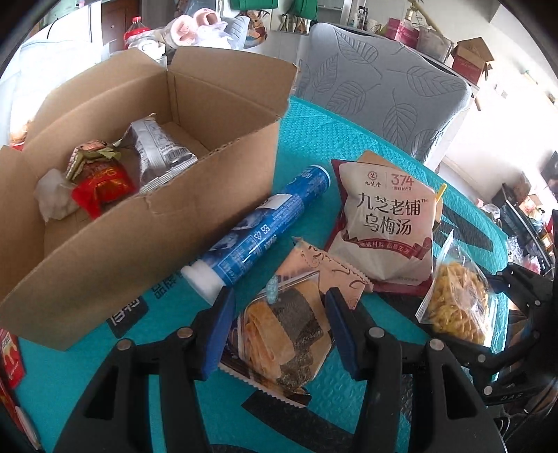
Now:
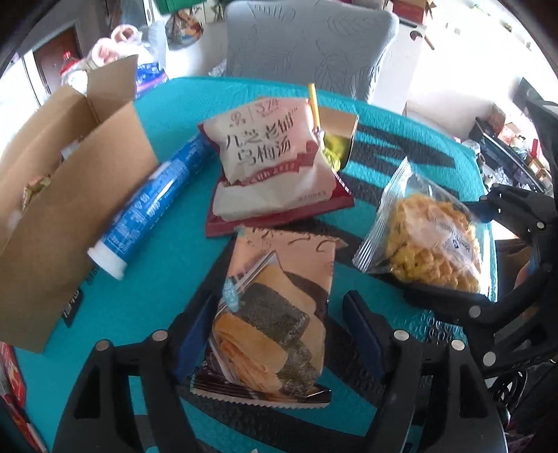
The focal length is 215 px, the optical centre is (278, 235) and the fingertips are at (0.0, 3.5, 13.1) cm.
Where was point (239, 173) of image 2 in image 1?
[360, 233]
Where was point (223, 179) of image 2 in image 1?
[341, 232]
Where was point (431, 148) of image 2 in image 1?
[479, 230]
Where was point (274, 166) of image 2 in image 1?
[390, 241]
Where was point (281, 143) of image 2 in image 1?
[403, 223]
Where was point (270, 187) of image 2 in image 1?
[381, 258]
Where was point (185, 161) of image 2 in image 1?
[304, 199]
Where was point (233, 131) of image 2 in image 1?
[367, 191]
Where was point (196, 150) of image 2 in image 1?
[313, 189]
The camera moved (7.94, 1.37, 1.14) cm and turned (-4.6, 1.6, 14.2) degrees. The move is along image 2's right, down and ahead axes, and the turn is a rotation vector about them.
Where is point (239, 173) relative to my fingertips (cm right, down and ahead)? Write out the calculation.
Match in image 1: (360, 233)
Lens distortion: small
Corrected for the turn = (360, 233) rotated by (4.6, -1.6, -14.2) degrees = (349, 197)
Shift in x = 349 - 239 = 110 px
Pixels from centre = 349 - 278 = 71 px
Depth = (focal length * move right - pixels from centre * move ahead) / shift = (215 * 7.94 - 71 * 1.14) / 110 = (1707.1 - 80.94) / 110 = 1626.16 / 110 = 14.8 cm
Right of the camera: about -2.8 cm
Down from the camera: about -4.5 cm
From the fingertips = (right, down, depth) - fingertips = (-2.8, -4.5, 14.8) - (0.0, 3.5, 13.1) = (-2.8, -8.0, 1.7) cm
Is that point where the fingertips would close? no
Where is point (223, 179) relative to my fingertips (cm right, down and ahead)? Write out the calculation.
Match in image 1: (341, 232)
Lens distortion: small
Corrected for the turn = (341, 232) rotated by (4.6, -1.6, -14.2) degrees = (330, 200)
Shift in x = 330 - 223 = 107 px
Pixels from centre = 330 - 278 = 52 px
Depth = (focal length * move right - pixels from centre * move ahead) / shift = (215 * 7.94 - 52 * 1.14) / 107 = (1707.1 - 59.28) / 107 = 1647.82 / 107 = 15.4 cm
Right of the camera: about -4.2 cm
Down from the camera: about -4.2 cm
From the fingertips = (right, down, depth) - fingertips = (-4.2, -4.2, 15.4) - (0.0, 3.5, 13.1) = (-4.2, -7.7, 2.3) cm
Is that point where the fingertips would close? no
